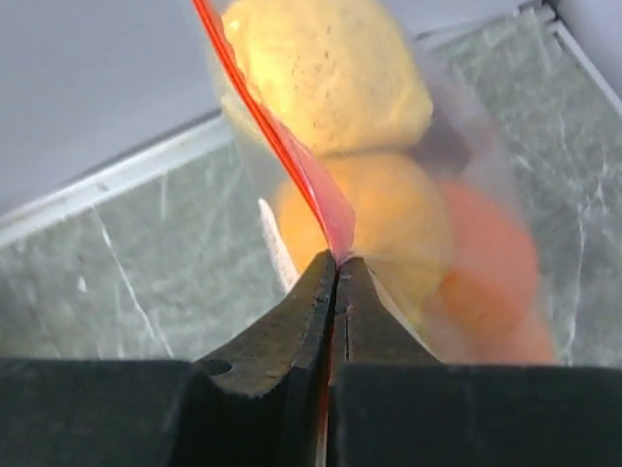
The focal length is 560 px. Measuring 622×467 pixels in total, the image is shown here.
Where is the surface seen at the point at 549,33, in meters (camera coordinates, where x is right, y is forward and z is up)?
(0.277, 0.608, 0.233)

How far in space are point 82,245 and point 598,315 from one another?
0.55 m

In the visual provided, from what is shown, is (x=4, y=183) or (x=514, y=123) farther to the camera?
(x=4, y=183)

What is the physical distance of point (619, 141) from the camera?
550 mm

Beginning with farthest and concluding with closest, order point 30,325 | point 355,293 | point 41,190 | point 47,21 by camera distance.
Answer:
point 41,190, point 30,325, point 47,21, point 355,293

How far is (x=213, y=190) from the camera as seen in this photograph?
631mm

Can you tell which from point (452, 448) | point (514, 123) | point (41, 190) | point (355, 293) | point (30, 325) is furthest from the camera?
point (41, 190)

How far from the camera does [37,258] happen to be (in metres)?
0.65

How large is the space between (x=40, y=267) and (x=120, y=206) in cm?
11.0

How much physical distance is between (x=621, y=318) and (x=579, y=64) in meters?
0.28

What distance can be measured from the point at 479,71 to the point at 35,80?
0.45 m

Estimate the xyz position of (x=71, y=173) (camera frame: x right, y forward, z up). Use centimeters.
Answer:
(-27.6, 66.0, 7.0)

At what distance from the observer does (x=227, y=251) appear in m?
0.60

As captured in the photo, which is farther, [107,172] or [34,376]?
[107,172]

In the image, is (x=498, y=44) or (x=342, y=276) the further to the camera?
(x=498, y=44)

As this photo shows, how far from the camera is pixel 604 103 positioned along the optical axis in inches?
22.31

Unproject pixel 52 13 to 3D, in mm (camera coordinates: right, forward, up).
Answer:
(-209, 455, 179)

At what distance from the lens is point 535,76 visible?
593mm

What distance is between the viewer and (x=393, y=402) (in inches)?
1.30

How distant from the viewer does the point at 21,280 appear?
2.113ft

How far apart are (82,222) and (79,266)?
0.169 ft

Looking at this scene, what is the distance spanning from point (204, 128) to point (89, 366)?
645 millimetres

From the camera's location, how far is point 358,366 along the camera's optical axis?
35 millimetres
